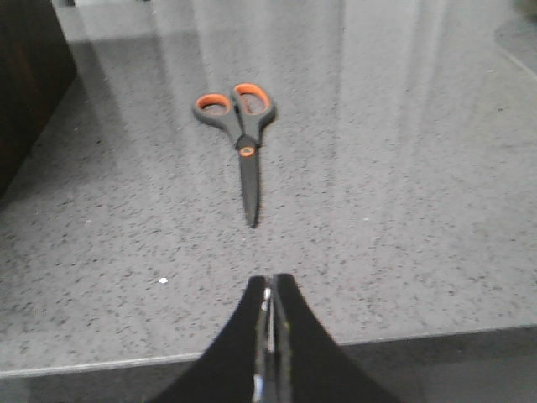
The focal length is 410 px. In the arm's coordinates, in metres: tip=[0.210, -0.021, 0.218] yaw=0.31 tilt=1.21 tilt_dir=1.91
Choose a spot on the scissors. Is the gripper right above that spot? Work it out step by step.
Scissors: pixel (243, 125)
Spot straight below the gripper: below the picture
Offset right in the picture ≈ -0.029 m
Offset up in the picture ≈ 0.259 m
Picture right, in the arm's axes = (cos(yaw), sin(yaw)) = (cos(0.31), sin(0.31)) = (0.952, 0.305)
Picture up, in the arm's axes = (-sin(yaw), cos(yaw)) = (-0.305, 0.952)
Move = offset right · picture right + offset up · picture up = -0.029 · (0.952, 0.305) + 0.259 · (-0.305, 0.952) = (-0.107, 0.238) m
Goal = tip + move = (0.210, -0.021) + (-0.107, 0.238) = (0.103, 0.217) m
Distance to move = √((-0.107)² + 0.238²) = 0.261 m
Lined up (within 0.02 m)? 0.261 ≥ 0.02, so no
